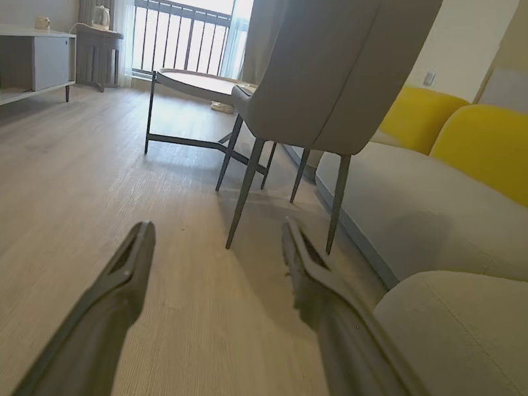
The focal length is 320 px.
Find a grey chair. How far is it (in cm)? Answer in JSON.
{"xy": [333, 60], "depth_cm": 86.1}
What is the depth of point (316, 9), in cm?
80.3
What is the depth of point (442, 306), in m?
0.537
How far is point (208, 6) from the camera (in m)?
3.535
